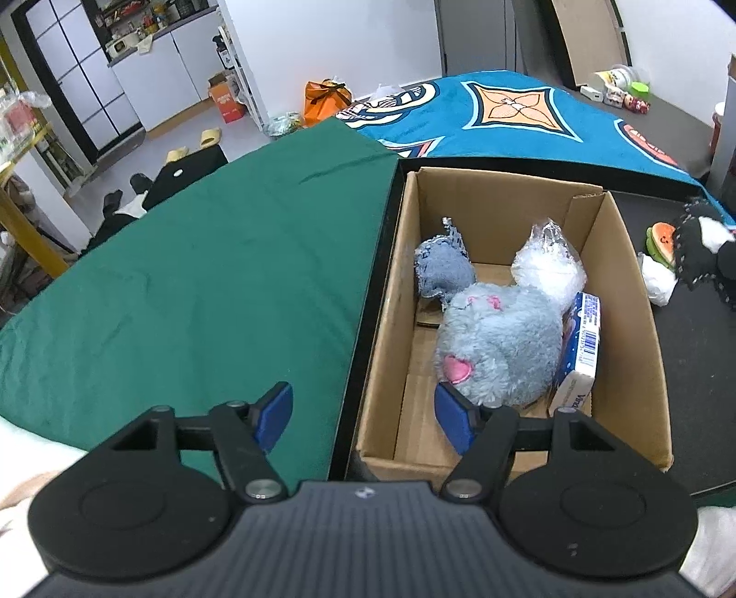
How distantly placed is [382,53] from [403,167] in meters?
1.305

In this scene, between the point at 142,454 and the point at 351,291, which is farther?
the point at 351,291

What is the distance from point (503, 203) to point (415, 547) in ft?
0.782

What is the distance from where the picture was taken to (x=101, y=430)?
28.4 centimetres

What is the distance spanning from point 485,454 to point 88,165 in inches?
134.99

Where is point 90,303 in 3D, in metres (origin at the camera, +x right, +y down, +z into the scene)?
(-0.418, -0.004, 0.403)

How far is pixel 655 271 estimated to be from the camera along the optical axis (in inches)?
8.67

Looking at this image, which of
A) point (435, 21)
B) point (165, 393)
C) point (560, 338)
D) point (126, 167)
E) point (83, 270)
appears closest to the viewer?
point (560, 338)

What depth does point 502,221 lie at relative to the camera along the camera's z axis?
24.3 cm

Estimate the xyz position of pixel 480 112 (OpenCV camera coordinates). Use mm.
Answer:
(185, -306, 458)

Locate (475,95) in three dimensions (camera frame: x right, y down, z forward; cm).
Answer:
(19.3, -36.2, 48.6)

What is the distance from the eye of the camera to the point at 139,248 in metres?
0.442

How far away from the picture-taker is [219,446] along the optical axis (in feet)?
0.240

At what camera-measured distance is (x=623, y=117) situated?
463 millimetres

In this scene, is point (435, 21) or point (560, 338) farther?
point (435, 21)

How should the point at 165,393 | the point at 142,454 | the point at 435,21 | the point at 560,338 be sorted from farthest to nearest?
the point at 435,21 → the point at 165,393 → the point at 560,338 → the point at 142,454

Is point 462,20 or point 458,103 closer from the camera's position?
point 458,103

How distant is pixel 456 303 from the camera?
20.1cm

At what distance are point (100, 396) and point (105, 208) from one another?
5.519ft

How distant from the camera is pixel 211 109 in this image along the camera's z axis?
1.962 metres

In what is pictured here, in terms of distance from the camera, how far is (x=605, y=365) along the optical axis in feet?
0.610

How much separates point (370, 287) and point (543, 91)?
20.82 inches

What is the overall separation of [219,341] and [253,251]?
11.6cm
